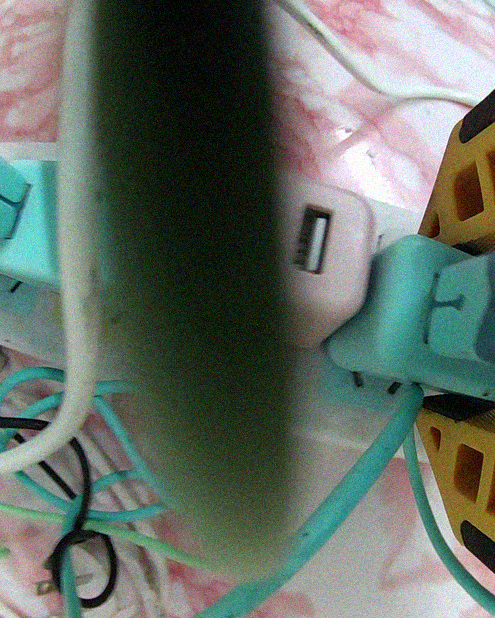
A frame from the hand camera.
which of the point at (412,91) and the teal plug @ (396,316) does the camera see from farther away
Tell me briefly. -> The point at (412,91) lies farther out.
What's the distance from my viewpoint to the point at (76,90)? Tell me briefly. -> Close to 5.0 centimeters.
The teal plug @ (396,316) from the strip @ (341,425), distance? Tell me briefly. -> Approximately 5.2 centimeters.
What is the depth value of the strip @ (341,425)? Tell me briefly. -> Looks like 10.3 centimeters.
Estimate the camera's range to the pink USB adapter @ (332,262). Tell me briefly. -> It's 6.3 centimeters away.
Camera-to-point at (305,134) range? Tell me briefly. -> It's roughly 15.2 centimeters from the lens.
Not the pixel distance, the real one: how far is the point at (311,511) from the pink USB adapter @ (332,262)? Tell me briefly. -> Roughly 10.4 centimeters.
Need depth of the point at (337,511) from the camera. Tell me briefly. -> The point at (337,511) sits about 6.1 centimeters away.
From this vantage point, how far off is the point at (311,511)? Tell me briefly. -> It's roughly 12.6 centimeters from the lens.
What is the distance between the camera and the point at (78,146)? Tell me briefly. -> I'd say 5.1 centimeters.
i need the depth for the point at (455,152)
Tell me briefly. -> I'd say 6.7 centimeters.
